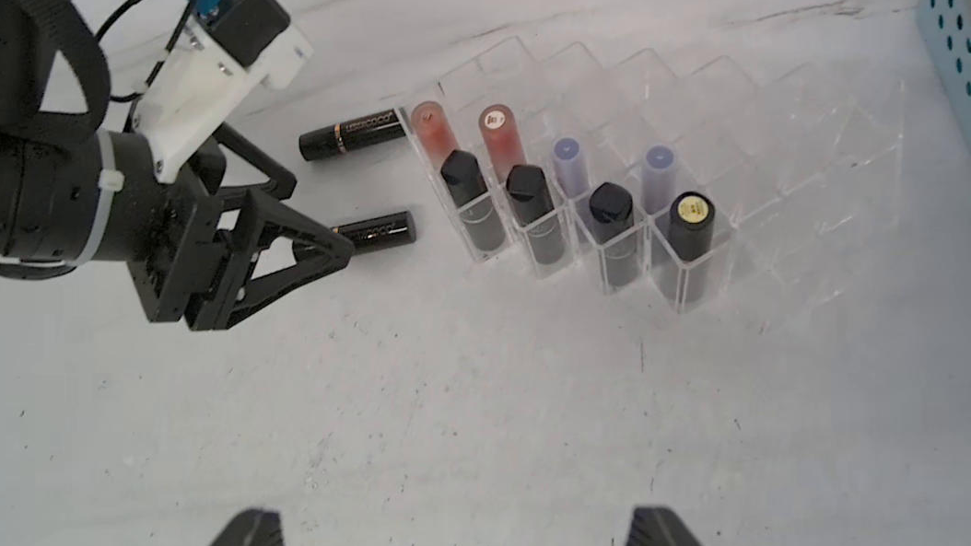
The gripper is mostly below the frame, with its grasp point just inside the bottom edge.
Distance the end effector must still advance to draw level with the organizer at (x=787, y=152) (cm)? approximately 27.2 cm
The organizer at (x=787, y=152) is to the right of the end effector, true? yes
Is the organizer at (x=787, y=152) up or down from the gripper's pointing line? down
